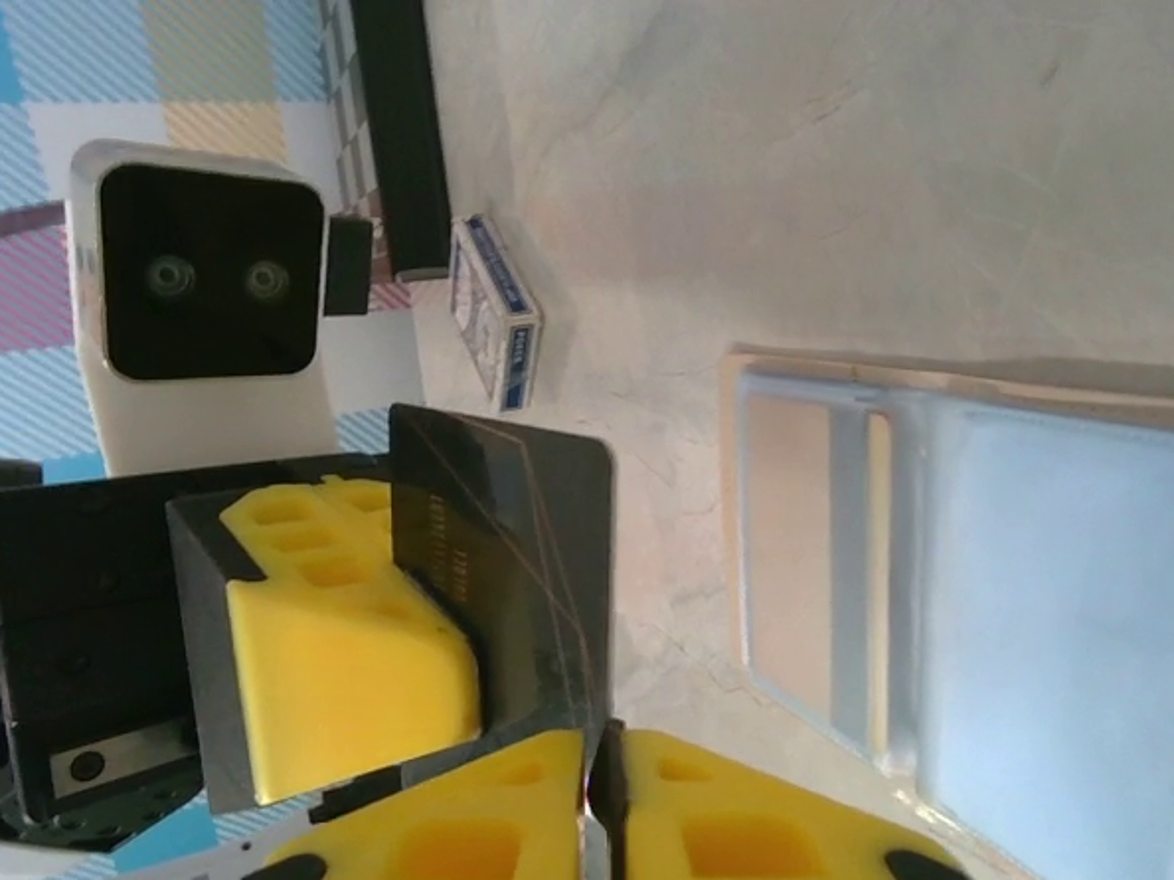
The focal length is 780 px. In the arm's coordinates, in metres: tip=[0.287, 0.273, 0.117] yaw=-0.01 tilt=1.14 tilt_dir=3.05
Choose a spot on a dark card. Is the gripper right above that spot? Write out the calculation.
Dark card: at (499, 542)
Going straight down, the gripper lands at: (1125, 588)
Offset right in the image ≈ -0.021 m
Offset up in the image ≈ 0.022 m
Image right, in the arm's axes = (cos(yaw), sin(yaw)) = (cos(-0.01), sin(-0.01)) = (1.000, -0.010)
Image up, in the arm's axes = (-sin(yaw), cos(yaw)) = (0.010, 1.000)
Move = offset right × image right + offset up × image up = -0.021 × (1.000, -0.010) + 0.022 × (0.010, 1.000) = (-0.021, 0.022) m
Goal = tip + move = (0.287, 0.273) + (-0.021, 0.022) = (0.266, 0.295) m
Distance to move = √((-0.021)² + 0.022²) = 0.030 m
Lined up (within 0.02 m)? 0.030 ≥ 0.02, so no
